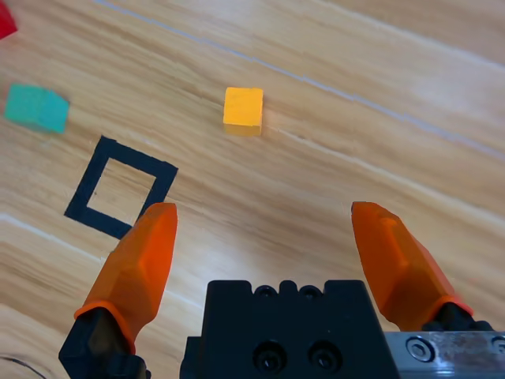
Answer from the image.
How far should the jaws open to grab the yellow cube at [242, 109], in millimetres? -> 40 mm
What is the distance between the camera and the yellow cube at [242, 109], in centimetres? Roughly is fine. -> 32 cm
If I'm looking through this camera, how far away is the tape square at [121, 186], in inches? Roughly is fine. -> 14 in
